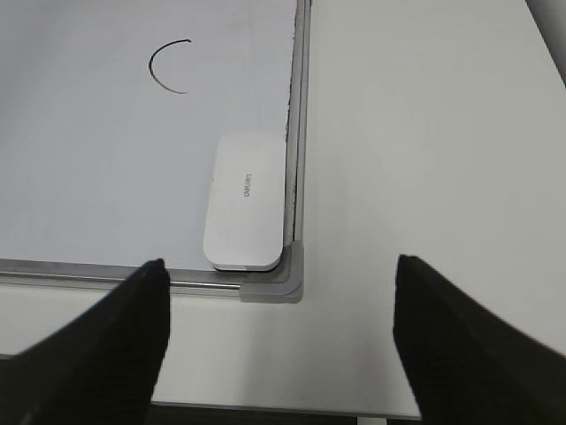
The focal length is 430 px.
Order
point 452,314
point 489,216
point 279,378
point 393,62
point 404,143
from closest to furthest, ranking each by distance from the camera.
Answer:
1. point 452,314
2. point 279,378
3. point 489,216
4. point 404,143
5. point 393,62

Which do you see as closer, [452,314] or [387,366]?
[452,314]

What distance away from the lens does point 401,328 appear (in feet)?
0.37

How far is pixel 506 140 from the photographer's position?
432mm

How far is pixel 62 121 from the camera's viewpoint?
43.8 centimetres

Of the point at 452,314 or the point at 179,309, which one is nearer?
the point at 452,314

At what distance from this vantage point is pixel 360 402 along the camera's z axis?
0.30 metres

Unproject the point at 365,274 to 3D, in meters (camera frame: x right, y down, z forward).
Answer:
(0.066, 0.063, 0.353)

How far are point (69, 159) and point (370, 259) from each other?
29.2cm

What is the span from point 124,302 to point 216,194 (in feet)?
0.88

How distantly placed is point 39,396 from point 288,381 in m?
0.27

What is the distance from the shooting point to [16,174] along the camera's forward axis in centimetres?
40.1

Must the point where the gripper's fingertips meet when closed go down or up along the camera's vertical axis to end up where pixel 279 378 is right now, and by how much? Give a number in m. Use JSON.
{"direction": "down", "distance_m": 0.103}

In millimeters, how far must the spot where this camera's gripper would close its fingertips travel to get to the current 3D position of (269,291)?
214

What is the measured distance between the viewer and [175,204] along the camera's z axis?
382 mm

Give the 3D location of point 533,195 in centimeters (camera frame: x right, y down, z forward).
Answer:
(22.4, -0.1, 39.5)

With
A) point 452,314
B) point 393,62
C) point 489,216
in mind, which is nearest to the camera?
point 452,314

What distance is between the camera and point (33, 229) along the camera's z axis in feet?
1.21

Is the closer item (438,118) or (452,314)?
(452,314)

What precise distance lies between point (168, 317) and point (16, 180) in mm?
355

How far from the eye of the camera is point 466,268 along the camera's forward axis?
1.164ft

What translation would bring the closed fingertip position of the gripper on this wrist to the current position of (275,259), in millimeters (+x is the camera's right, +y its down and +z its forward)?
(-6, 22, 204)

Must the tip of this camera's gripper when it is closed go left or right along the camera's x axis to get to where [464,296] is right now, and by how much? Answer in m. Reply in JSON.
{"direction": "right", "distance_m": 0.041}

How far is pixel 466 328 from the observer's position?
8.3cm

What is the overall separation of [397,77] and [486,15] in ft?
0.56

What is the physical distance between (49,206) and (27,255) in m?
0.05

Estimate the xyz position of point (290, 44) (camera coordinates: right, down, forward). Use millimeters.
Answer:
(6, -176, 506)
